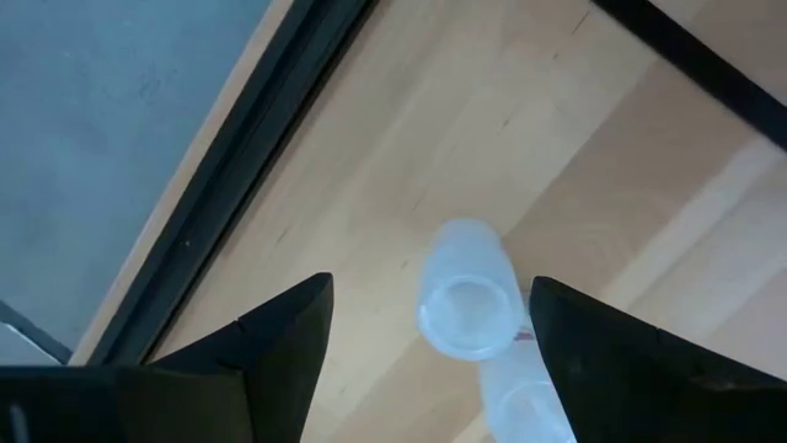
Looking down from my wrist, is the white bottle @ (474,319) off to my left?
no
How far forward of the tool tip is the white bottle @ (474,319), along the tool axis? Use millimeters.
8
